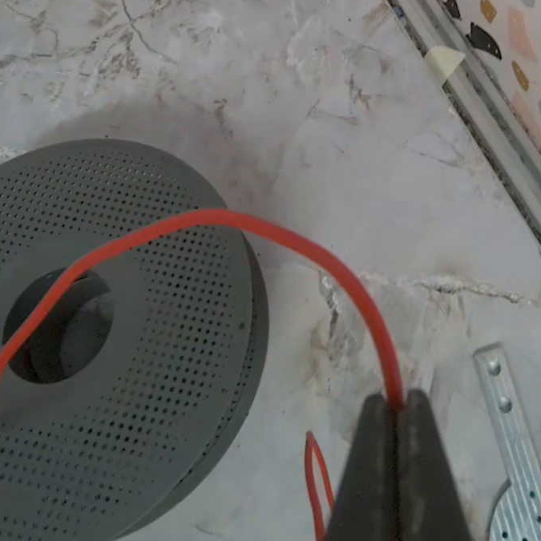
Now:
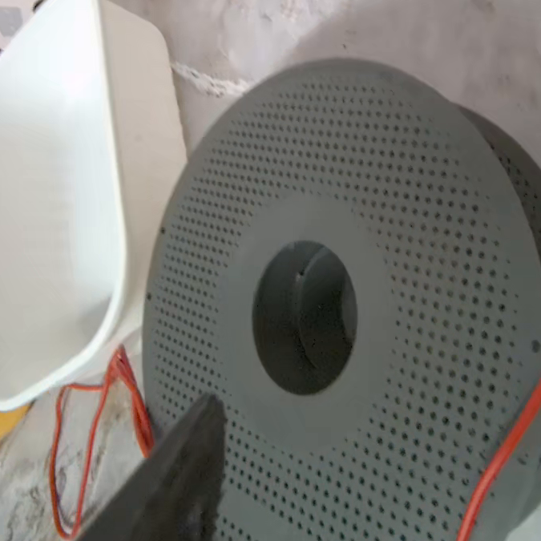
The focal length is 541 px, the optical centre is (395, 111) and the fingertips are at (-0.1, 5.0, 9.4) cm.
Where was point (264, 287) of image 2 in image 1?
[18, 303]
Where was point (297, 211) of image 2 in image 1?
[72, 246]
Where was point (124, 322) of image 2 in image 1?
out of view
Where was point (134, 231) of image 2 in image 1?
out of view
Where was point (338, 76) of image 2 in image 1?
[126, 153]
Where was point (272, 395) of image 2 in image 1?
[13, 384]
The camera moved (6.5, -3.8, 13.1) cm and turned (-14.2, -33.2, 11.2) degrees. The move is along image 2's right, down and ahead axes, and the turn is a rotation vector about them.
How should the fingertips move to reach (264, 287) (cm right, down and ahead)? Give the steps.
In image 1: (18, 303)
Lens distortion: small
With the camera's turn undone = (18, 303) rotated by (14.2, 33.2, -11.2) degrees = (409, 167)
Parallax in x = 409 - 264 = 145 px
Pixels from centre = 409 - 395 = 14 px
Depth = (focal length * move right - pixels from centre * move ahead) / parallax = (541 * 6.5 - 14 * 13.1) / 145 = (3516.5 - 183.4) / 145 = 3333.1 / 145 = 23.0 cm
Right of the camera ≈ -5.5 cm
Down from the camera ≈ 7.0 cm
Offset = (right, down, depth) - fingertips = (-5.5, 7.0, 23.0) - (-0.1, 5.0, 9.4) = (-5.4, 2.0, 13.6) cm
Between the fingers? no
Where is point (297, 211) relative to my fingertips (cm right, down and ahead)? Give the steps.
In image 1: (72, 246)
Lens distortion: small
With the camera's turn undone = (72, 246) rotated by (14.2, 33.2, -11.2) degrees = (435, 120)
Parallax in x = 435 - 297 = 138 px
Pixels from centre = 435 - 395 = 40 px
Depth = (focal length * move right - pixels from centre * move ahead) / parallax = (541 * 6.5 - 40 * 13.1) / 138 = (3516.5 - 524) / 138 = 2992.5 / 138 = 21.7 cm
Right of the camera ≈ -3.9 cm
Down from the camera ≈ 3.7 cm
Offset = (right, down, depth) - fingertips = (-3.9, 3.7, 21.7) - (-0.1, 5.0, 9.4) = (-3.8, -1.3, 12.3) cm
Between the fingers? no
